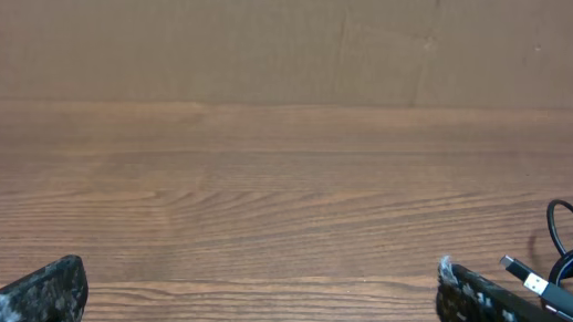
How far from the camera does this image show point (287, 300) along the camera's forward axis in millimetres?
287

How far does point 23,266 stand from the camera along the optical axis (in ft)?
0.96

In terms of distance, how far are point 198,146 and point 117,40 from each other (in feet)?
0.75

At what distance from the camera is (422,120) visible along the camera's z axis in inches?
23.73

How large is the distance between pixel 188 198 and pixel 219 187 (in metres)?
0.04

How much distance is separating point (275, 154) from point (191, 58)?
22.7 cm

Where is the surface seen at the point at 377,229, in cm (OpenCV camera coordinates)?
(9.0, 6.8, 36.5)

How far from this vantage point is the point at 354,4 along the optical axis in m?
0.56

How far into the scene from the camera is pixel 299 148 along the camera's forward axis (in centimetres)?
49.2

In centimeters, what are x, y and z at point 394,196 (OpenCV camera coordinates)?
(12.1, 4.0, 41.5)

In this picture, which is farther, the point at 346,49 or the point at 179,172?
the point at 346,49

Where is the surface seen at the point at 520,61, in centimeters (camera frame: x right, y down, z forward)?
(40.4, -17.3, 63.4)

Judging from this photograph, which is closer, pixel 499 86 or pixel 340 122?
pixel 340 122

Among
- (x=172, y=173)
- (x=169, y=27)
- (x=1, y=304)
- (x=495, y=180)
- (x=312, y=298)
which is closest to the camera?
(x=1, y=304)

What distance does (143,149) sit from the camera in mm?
462

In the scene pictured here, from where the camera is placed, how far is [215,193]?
397 mm

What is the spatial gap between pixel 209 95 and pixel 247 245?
340 mm

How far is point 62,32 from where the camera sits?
20.57 inches

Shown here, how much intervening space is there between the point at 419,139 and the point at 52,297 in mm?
527

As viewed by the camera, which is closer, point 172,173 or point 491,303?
point 491,303

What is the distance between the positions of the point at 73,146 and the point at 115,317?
284 millimetres

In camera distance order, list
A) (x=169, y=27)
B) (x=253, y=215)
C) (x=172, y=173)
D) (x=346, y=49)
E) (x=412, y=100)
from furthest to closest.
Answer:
1. (x=412, y=100)
2. (x=346, y=49)
3. (x=169, y=27)
4. (x=172, y=173)
5. (x=253, y=215)

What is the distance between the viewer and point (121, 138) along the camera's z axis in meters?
0.48
